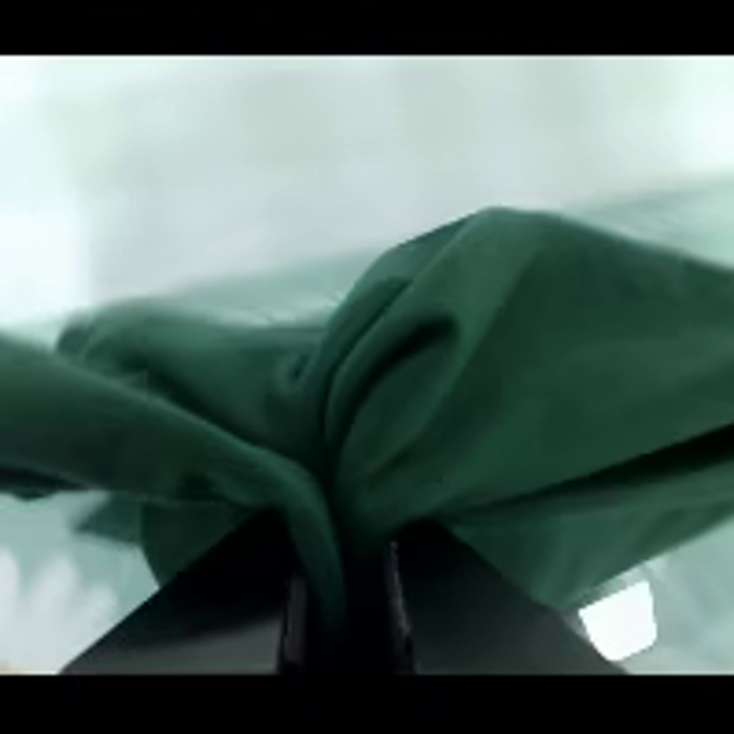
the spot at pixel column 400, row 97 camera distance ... 0.408 metres.
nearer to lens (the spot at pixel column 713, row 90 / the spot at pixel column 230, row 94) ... The spot at pixel column 230, row 94.
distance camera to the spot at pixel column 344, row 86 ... 0.395 metres.
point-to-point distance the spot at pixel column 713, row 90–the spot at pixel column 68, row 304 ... 0.380 metres.
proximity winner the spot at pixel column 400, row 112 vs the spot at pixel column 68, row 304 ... The spot at pixel column 68, row 304.
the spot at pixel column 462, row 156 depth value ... 0.423 metres.
